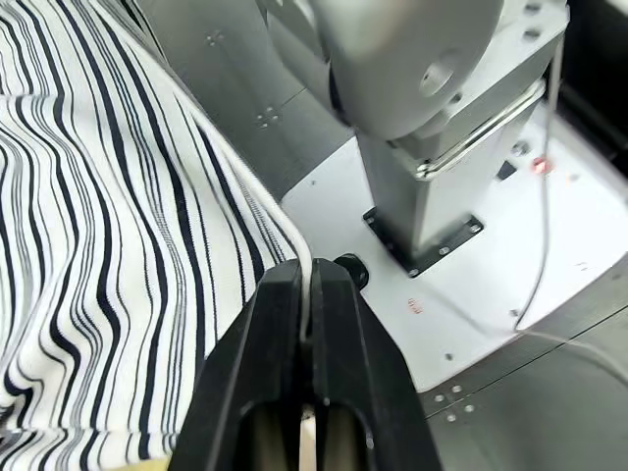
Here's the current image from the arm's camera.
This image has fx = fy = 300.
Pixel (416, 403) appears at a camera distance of 0.054 m.
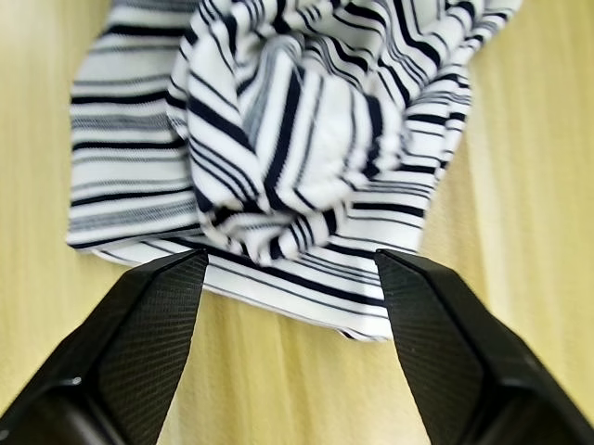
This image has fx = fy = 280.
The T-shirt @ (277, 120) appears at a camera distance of 0.108 m.
